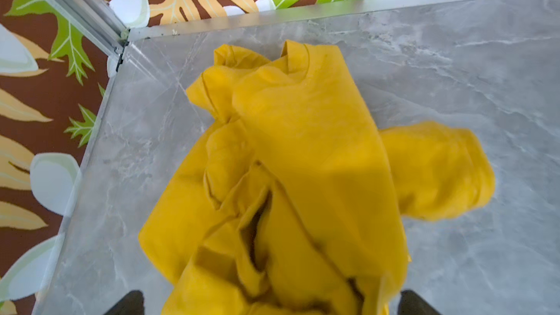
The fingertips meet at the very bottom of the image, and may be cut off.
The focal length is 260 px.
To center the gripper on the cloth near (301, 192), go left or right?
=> right
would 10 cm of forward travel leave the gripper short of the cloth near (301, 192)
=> No.
